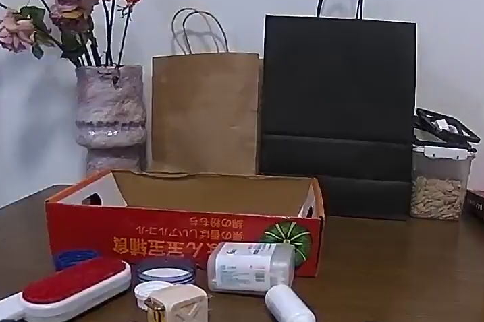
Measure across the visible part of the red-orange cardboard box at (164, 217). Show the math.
Actual span ~ 32.4 cm
Edges: (45, 209), (322, 228)
Span in pixels = sqrt((322 - 45)**2 + (228 - 209)**2) = 278 px
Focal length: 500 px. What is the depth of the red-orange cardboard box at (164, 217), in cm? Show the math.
Distance from the camera = focal length * actual span / span in pixels = 500 * 32.4 / 278 = 58.3 cm
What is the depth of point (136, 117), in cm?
89.3
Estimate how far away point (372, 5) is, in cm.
81.5
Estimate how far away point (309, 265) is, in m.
0.548
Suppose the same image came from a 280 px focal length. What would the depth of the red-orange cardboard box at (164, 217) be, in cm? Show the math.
Distance from the camera = focal length * actual span / span in pixels = 280 * 32.4 / 278 = 32.6 cm
